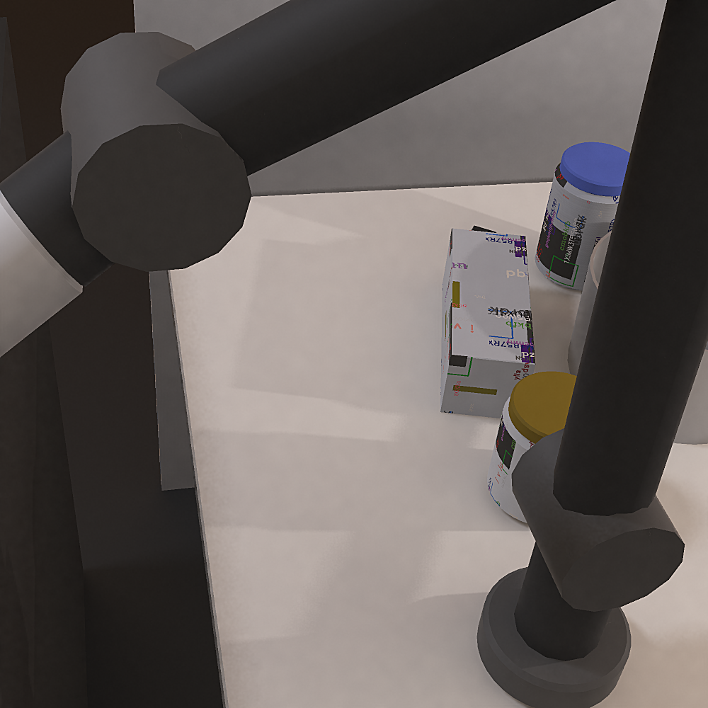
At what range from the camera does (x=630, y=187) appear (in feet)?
1.823

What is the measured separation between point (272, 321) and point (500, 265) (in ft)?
0.763

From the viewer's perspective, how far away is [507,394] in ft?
3.299

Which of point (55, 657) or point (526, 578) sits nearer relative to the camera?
point (526, 578)

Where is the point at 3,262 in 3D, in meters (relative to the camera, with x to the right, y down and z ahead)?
(-0.165, -0.043, 0.521)

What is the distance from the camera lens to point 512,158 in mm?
1495

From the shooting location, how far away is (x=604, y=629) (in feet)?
2.690

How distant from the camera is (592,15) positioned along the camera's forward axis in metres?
1.373

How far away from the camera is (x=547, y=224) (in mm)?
1160

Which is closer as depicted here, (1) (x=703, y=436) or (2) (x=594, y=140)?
(1) (x=703, y=436)

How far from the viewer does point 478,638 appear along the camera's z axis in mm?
836

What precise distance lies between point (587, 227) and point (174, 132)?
69.7 cm

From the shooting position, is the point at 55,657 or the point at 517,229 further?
the point at 517,229

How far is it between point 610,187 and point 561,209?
0.189 feet

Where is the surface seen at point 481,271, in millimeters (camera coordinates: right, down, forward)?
(123, -80, 1074)

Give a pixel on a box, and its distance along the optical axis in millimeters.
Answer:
(484, 322), 1016 millimeters

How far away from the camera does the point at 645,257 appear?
563mm

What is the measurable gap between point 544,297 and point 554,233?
0.068 m
